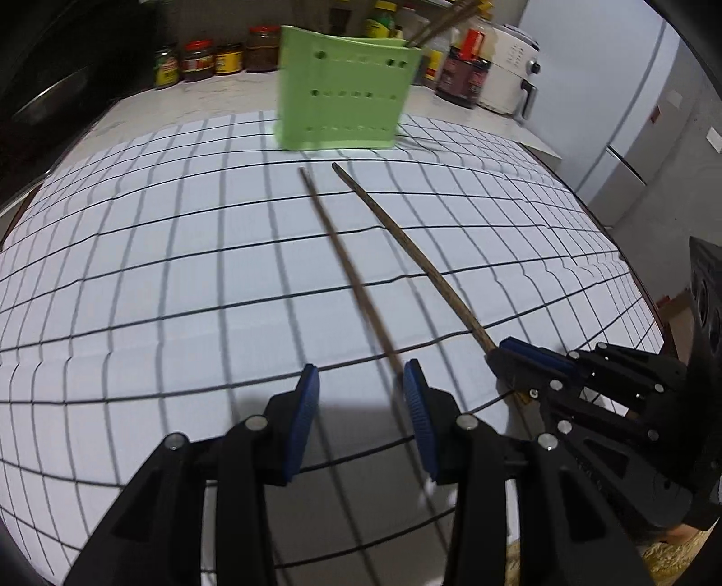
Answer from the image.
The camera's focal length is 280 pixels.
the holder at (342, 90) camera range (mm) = 209
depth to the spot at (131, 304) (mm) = 132
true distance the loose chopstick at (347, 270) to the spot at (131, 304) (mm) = 145
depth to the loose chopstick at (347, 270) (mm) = 177
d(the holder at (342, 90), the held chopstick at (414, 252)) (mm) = 178
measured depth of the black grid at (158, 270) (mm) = 149
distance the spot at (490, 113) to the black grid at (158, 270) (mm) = 847
